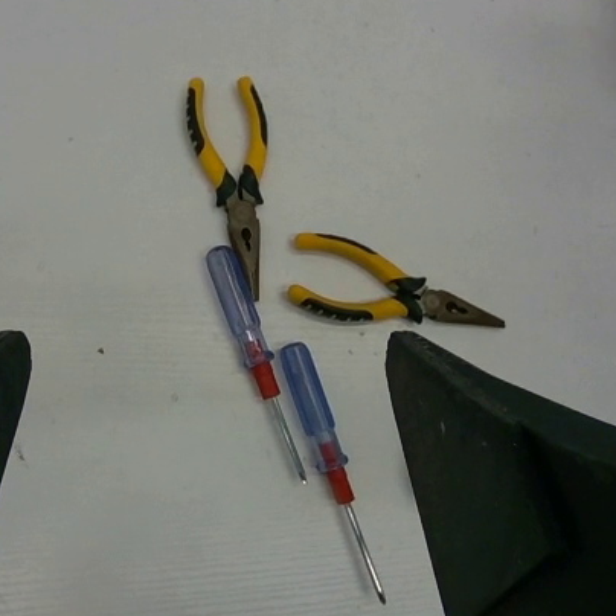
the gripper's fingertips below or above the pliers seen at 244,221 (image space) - Below.
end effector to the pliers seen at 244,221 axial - 19.9cm.
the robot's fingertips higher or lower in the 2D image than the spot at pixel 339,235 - Lower.
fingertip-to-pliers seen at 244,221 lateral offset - Right 1.6cm.
